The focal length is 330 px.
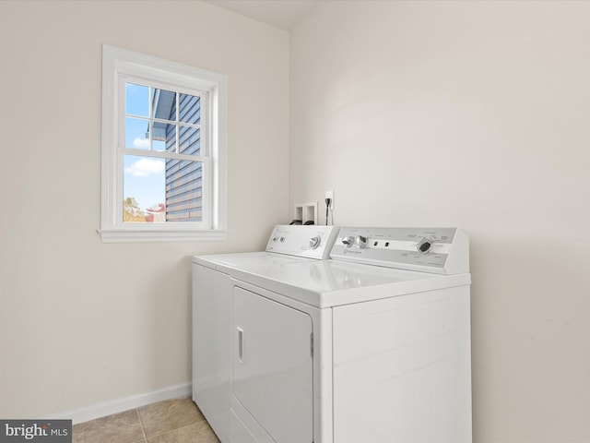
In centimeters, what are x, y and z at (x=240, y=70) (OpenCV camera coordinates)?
(-41, -112, 243)

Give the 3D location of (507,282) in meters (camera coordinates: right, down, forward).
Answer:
(0.82, 0.24, 1.25)

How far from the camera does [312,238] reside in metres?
1.96

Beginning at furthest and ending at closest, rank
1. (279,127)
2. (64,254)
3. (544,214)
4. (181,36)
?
(279,127) > (181,36) > (64,254) > (544,214)

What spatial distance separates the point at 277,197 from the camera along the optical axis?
2586 millimetres

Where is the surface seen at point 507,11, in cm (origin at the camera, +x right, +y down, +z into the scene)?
(81, -80, 125)

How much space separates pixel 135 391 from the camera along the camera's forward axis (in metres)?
2.02

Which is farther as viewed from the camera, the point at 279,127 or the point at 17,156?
the point at 279,127

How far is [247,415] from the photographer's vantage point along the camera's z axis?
1.36m

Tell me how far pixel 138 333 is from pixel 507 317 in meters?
1.99

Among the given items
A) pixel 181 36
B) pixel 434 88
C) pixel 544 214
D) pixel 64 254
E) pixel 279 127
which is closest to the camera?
pixel 544 214

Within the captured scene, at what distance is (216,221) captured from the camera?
233 centimetres

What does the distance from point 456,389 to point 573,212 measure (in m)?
0.76

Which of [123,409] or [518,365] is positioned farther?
[123,409]

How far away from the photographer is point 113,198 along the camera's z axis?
2.00 meters

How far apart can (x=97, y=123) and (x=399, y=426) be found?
215cm

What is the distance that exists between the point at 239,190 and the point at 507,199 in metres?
1.70

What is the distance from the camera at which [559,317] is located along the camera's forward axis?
3.66ft

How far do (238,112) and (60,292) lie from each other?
1613 mm

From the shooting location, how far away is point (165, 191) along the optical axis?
2.27 meters

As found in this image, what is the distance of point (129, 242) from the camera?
202cm

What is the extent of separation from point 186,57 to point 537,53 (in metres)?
1.98

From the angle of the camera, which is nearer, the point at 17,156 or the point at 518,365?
the point at 518,365
